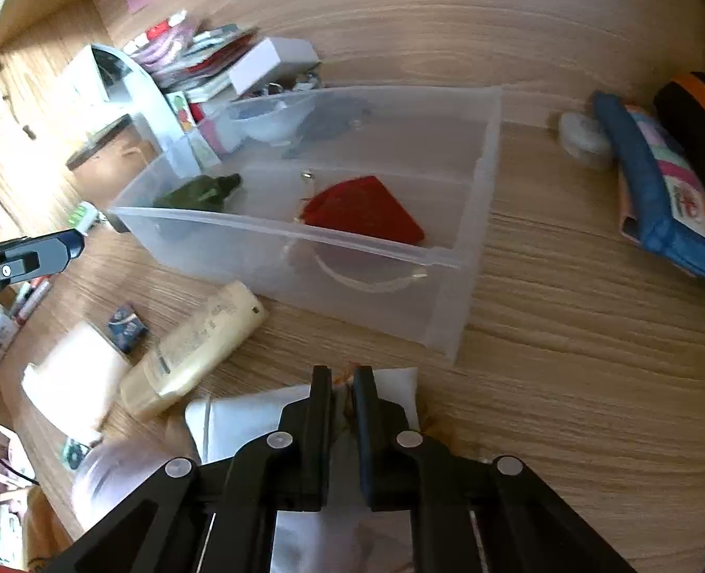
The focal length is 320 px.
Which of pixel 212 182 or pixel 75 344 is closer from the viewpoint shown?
pixel 75 344

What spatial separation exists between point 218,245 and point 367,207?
0.327ft

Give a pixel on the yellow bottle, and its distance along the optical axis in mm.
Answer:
[196, 346], 160 mm

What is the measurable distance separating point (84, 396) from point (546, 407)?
24.9 centimetres

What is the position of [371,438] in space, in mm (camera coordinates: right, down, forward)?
(5, 39, 77)

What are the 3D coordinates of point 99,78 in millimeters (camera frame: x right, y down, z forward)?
(-234, -202, 186)

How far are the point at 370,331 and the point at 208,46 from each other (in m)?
0.340

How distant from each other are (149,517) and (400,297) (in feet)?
0.378

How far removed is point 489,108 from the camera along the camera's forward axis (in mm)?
182

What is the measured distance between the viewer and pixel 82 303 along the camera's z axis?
0.822ft

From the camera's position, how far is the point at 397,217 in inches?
8.12

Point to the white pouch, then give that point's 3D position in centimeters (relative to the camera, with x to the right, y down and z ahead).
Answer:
[237, 415], at (-4.7, 5.3, 11.9)

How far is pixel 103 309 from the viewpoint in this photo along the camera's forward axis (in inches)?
9.33

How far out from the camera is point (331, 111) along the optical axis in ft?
0.780

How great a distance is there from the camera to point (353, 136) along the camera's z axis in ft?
0.821

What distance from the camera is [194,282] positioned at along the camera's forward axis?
22.9 centimetres

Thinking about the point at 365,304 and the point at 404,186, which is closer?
the point at 365,304

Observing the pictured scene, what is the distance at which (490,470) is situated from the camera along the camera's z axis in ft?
0.210

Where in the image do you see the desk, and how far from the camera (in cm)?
(577, 368), 13.7 cm

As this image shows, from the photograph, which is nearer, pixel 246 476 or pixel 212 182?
pixel 246 476
